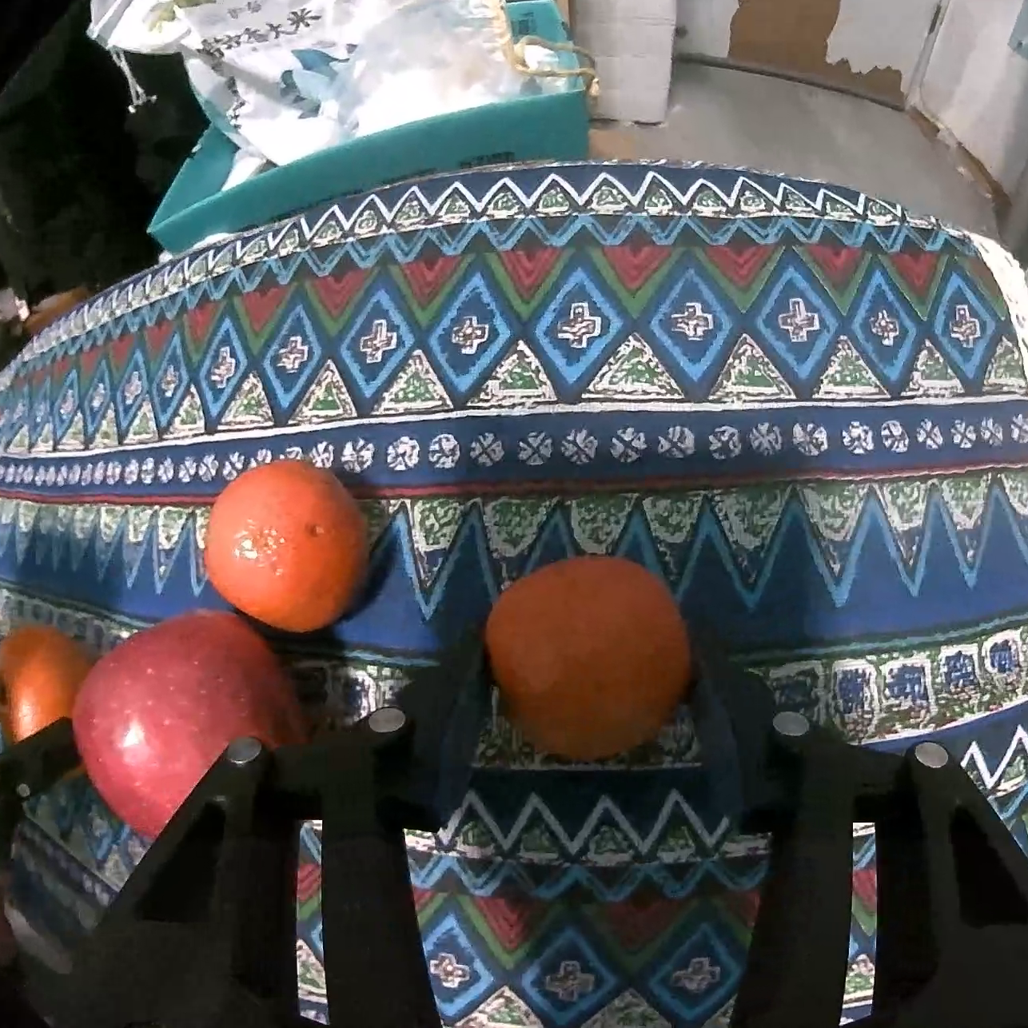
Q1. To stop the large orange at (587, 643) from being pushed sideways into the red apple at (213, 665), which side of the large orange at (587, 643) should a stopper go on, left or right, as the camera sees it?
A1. left

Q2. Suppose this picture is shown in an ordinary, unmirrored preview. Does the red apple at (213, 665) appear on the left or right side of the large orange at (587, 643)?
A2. left

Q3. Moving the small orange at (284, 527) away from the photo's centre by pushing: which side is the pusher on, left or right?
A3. right

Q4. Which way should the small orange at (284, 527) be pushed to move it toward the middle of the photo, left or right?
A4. right

